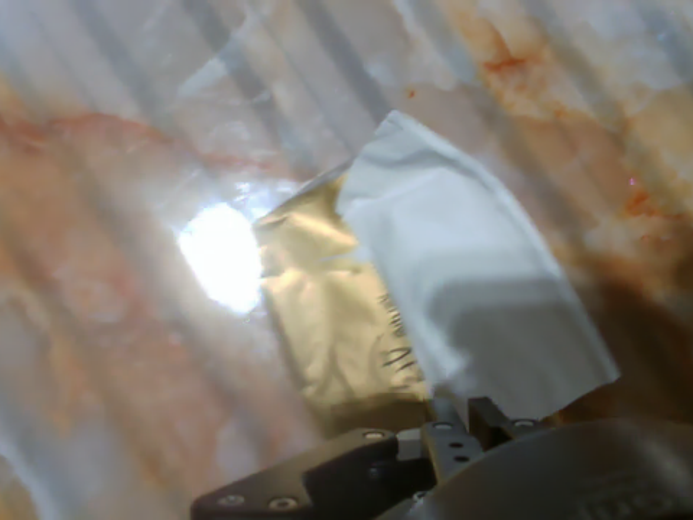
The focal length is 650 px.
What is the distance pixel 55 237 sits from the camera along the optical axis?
1.030 ft

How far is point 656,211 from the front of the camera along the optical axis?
1.041ft

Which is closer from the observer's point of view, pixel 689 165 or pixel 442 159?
pixel 442 159

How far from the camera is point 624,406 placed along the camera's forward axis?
316 millimetres

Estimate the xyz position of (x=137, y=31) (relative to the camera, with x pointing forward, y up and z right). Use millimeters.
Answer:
(316, 110, -100)

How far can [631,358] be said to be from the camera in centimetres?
31.6

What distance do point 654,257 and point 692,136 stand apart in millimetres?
62

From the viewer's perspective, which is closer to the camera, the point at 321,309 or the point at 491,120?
the point at 321,309

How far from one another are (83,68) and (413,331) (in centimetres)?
20.3

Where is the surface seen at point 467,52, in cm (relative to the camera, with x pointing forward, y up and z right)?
(31.8, 10.1, 5.9)

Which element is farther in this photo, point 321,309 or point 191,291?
point 191,291

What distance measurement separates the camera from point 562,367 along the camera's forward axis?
0.790 ft

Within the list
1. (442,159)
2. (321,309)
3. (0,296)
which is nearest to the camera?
(442,159)

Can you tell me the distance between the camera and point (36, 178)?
0.314 meters

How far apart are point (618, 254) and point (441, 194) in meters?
0.121

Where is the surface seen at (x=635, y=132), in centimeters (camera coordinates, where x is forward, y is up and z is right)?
(31.8, 6.2, 14.1)

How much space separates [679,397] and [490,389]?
13.2 centimetres

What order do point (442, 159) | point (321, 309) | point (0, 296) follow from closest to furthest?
point (442, 159)
point (321, 309)
point (0, 296)

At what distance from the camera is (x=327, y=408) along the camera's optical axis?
0.880 feet

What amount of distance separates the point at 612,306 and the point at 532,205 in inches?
2.47

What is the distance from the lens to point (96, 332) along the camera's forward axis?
12.33 inches

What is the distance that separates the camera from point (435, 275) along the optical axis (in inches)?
9.74

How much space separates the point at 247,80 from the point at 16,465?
214 mm
